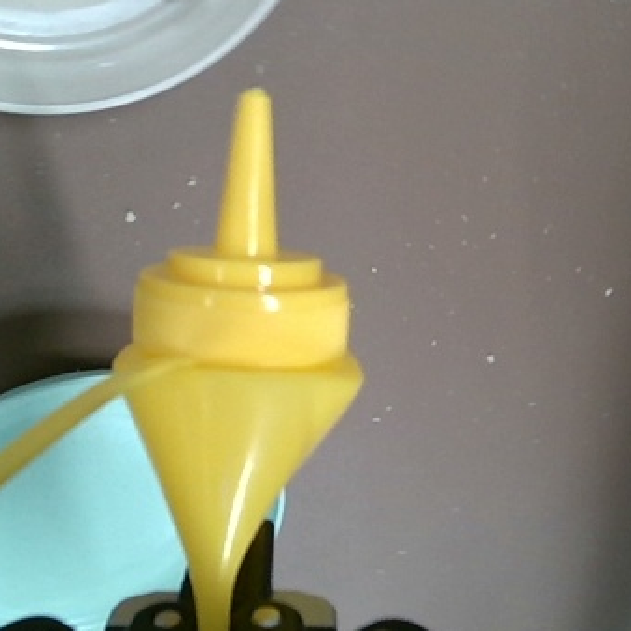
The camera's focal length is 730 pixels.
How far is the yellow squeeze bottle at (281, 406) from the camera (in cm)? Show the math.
True size ≈ 3.7 cm
Opposite edges: (145, 439), (357, 389)
Apparent size = √((357 - 145)² + (439 - 389)²) = 218 px
Depth = focal length × true size / apparent size = 730 × 3.7 / 218 = 12.4 cm
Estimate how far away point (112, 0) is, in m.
0.258
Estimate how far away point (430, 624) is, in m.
0.552
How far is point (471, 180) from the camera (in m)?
0.367
